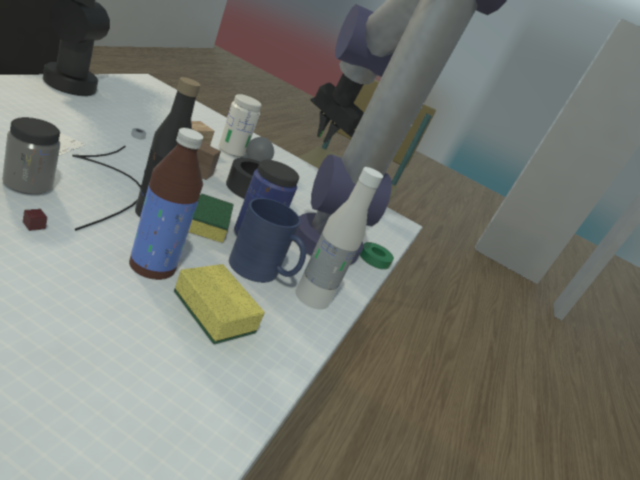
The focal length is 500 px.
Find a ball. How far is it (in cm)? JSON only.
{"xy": [260, 149], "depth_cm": 114.9}
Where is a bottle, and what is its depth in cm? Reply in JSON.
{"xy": [168, 209], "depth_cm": 63.8}
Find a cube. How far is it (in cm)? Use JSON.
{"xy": [34, 219], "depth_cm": 66.9}
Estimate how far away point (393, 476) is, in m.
1.505
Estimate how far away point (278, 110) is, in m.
4.460
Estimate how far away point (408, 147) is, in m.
2.302
